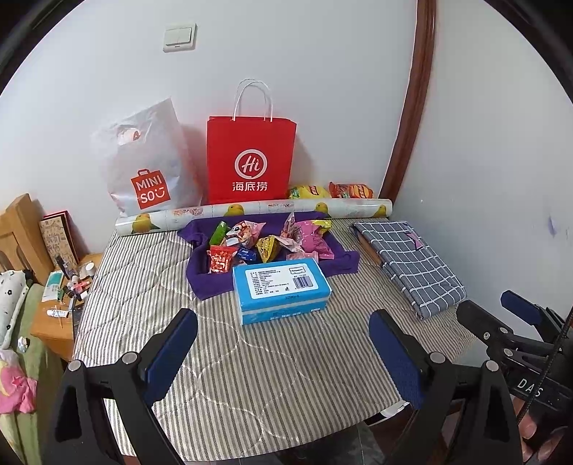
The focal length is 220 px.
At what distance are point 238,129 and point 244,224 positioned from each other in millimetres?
235

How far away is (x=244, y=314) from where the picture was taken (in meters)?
0.328

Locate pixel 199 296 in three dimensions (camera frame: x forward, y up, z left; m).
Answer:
(0.375, -0.115, 0.160)

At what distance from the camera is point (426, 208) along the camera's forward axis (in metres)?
0.703

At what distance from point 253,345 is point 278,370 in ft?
0.189

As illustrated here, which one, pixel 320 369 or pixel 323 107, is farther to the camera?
pixel 323 107

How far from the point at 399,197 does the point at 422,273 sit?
1.455ft

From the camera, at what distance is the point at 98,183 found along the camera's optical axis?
514mm

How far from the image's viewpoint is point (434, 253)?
560 mm

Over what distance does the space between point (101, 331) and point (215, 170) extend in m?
0.454

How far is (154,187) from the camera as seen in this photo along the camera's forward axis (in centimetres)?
47.8

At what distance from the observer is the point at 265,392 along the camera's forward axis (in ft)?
0.831

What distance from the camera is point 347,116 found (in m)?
0.657

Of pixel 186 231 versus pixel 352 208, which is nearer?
pixel 186 231

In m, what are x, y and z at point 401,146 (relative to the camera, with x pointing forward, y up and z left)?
(0.739, 0.339, -0.444)

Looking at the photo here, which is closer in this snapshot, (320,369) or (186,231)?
(320,369)

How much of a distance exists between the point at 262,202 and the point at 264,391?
0.447 m

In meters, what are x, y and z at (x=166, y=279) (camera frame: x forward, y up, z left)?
(0.399, -0.093, 0.245)

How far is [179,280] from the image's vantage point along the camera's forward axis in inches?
15.87

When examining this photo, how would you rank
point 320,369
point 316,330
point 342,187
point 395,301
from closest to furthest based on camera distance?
point 320,369
point 316,330
point 395,301
point 342,187

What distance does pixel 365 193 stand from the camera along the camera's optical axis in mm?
777

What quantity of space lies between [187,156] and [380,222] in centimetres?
58.2

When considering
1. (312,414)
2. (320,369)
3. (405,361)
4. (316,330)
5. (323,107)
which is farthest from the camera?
(323,107)
